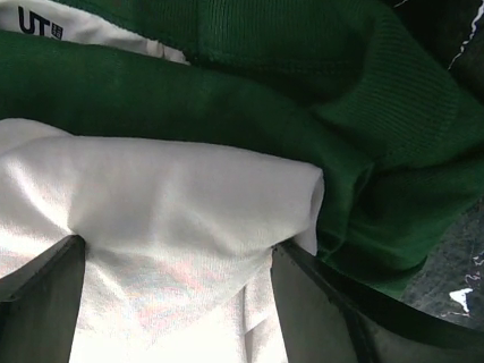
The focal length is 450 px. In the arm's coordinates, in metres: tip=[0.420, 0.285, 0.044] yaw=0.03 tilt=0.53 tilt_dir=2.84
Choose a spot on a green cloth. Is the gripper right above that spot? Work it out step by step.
Green cloth: pixel (305, 70)
Where the gripper would land: (174, 246)
Offset right in the picture: about 0.027 m
Offset up in the picture: about 0.060 m
Picture right, in the arm's axes = (cos(yaw), sin(yaw)) = (cos(0.03), sin(0.03)) = (1.000, 0.030)
Picture up, in the arm's axes = (-sin(yaw), cos(yaw)) = (-0.030, 1.000)
Move = offset right * picture right + offset up * picture up = 0.027 * (1.000, 0.030) + 0.060 * (-0.030, 1.000) = (0.025, 0.061) m
Target = tip + move = (0.420, 0.285) + (0.025, 0.061) = (0.445, 0.346) m
Length of the move = sqrt(0.025^2 + 0.061^2) = 0.066 m
Lined up (within 0.02 m)? 0.066 >= 0.02, so no
